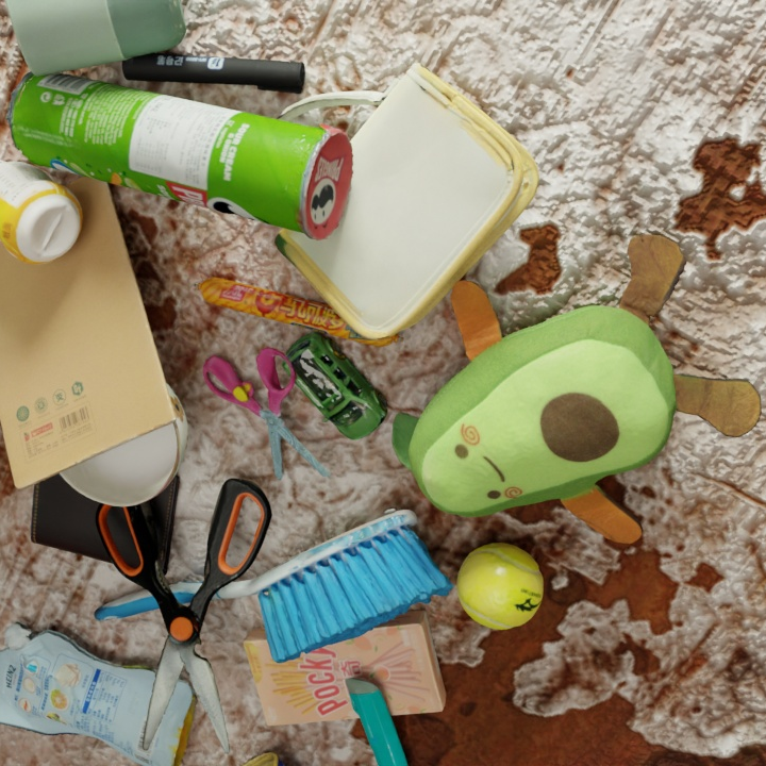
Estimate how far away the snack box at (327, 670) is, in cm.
81.8
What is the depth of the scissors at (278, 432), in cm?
74.7
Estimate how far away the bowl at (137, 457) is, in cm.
77.0
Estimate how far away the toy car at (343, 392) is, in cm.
73.9
